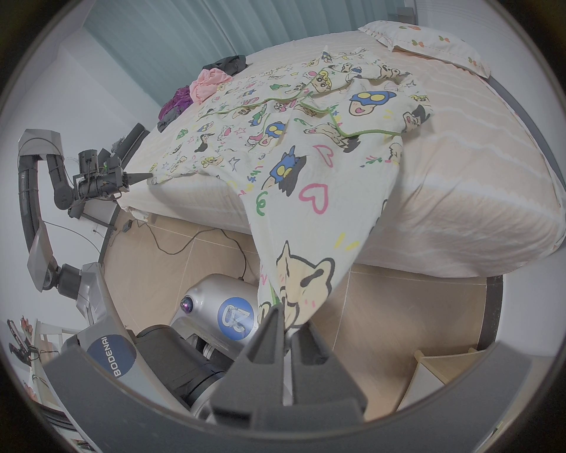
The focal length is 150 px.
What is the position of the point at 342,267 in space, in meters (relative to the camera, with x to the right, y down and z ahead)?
(0.028, 0.019, 0.066)

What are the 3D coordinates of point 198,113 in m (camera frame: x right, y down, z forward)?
(-0.291, -0.389, 0.410)

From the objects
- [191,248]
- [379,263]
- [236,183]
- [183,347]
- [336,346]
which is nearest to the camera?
[236,183]

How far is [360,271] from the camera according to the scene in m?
0.481

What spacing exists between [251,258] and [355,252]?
607 millimetres

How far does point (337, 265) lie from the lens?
6.7 cm

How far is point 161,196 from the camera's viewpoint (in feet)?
1.213

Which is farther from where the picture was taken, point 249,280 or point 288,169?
point 249,280

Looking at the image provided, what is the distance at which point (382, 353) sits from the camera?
13.68 inches

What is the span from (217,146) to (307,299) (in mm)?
285

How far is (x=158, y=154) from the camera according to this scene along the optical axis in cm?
41.8

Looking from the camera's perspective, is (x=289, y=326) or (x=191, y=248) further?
(x=191, y=248)

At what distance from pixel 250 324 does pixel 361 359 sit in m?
0.403

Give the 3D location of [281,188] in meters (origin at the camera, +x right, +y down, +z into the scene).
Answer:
(0.000, -0.029, 0.116)

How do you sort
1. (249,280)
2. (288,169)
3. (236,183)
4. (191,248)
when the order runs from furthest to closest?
(191,248), (249,280), (236,183), (288,169)

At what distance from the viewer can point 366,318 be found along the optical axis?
413 millimetres

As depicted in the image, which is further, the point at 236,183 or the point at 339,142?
the point at 236,183

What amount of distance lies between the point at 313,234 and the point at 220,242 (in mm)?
730

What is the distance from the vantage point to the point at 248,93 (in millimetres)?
316

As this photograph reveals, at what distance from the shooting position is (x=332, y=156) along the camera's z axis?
112 millimetres

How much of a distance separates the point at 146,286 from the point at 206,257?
0.645 m

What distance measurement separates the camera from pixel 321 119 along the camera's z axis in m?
0.150

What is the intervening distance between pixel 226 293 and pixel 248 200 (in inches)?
11.66
